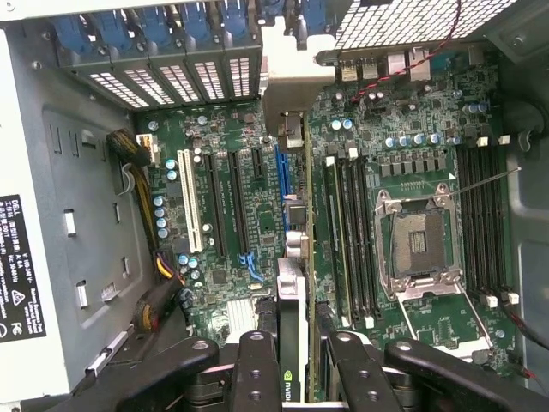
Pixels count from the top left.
how wide the CPU socket at (x=416, y=227) is?
3.0 inches
Estimate how far from the lens the CPU socket at (x=416, y=227) is.
12.0 inches
